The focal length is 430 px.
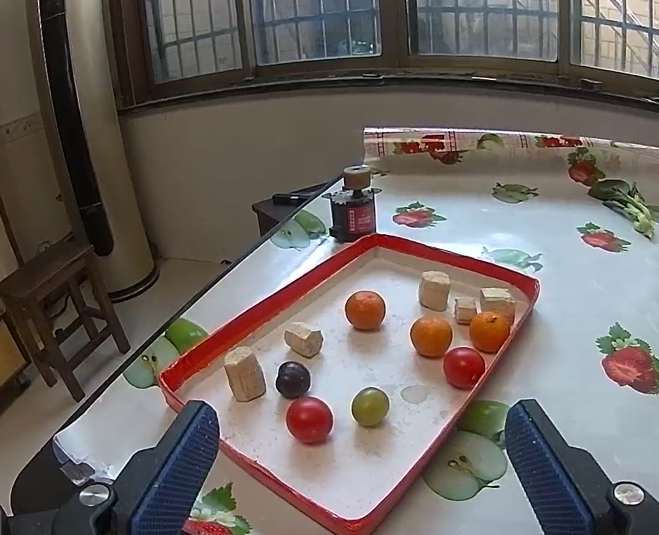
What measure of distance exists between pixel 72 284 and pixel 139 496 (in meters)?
1.824

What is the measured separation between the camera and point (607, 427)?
256 millimetres

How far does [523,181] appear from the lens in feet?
2.355

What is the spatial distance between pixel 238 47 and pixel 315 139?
0.663m

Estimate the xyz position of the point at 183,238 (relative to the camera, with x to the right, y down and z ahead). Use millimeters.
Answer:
(-772, -160, 2193)

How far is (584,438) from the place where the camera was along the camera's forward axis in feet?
0.827

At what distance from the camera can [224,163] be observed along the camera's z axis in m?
1.871

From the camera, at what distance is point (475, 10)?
138.8cm

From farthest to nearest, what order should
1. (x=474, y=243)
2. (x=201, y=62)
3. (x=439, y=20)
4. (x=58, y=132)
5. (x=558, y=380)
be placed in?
(x=201, y=62)
(x=58, y=132)
(x=439, y=20)
(x=474, y=243)
(x=558, y=380)

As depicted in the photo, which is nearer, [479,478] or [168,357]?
[479,478]

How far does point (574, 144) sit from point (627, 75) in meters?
0.946

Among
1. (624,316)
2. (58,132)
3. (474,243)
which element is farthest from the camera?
(58,132)

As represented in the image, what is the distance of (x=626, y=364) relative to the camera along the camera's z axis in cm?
30.7

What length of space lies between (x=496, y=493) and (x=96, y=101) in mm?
2018

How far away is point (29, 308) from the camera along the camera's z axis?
46.99 inches

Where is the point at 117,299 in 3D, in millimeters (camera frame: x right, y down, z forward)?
(-1061, 145, 1973)

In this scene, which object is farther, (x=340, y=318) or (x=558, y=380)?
(x=340, y=318)

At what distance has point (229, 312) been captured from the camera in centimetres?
42.4

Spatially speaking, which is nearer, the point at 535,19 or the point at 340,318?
the point at 340,318

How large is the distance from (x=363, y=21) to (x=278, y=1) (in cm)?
40.7

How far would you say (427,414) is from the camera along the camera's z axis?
0.974 ft

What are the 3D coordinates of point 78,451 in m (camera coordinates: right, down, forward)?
(-0.187, 0.131, 0.258)

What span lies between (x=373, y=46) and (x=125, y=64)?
3.975 ft
